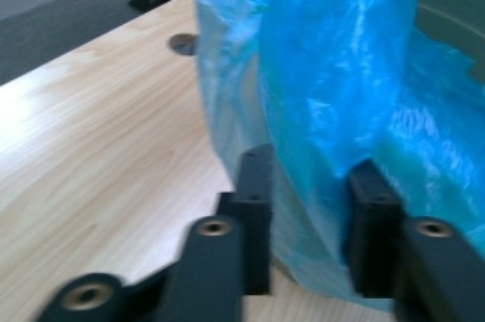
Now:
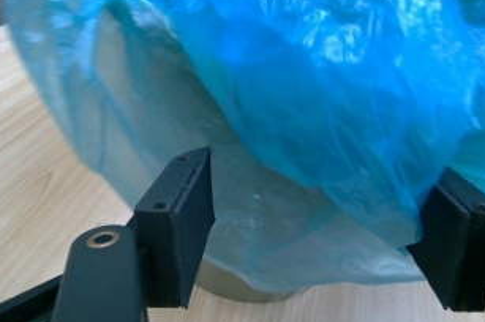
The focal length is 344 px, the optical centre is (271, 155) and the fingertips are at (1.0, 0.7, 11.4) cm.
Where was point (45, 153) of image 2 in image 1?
[168, 133]
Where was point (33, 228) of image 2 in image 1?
[159, 193]
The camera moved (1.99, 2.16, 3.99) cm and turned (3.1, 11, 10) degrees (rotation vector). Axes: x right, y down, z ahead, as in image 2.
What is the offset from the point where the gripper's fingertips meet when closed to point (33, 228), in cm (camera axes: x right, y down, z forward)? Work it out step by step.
In image 1: (159, 193)
Lens distortion: small
Without the rotation = (159, 193) rotated by (-3.1, -11, -10) degrees = (90, 243)
Parallax in x = 90 - 33 = 57 px
Pixels from centre = 90 - 271 = -181 px
Depth = (focal length * move right - pixels from centre * move ahead) / parallax = (344 * 1.99 - (-181) * 3.99) / 57 = (684.56 - (-722.19)) / 57 = 1406.75 / 57 = 24.7 cm
Right of the camera ≈ -17.3 cm
Down from the camera ≈ 5.3 cm
From the fingertips = (right, down, depth) - fingertips = (-17.3, 5.3, 24.7) - (1.0, 0.7, 11.4) = (-18.3, 4.6, 13.3) cm
Between the fingers? no
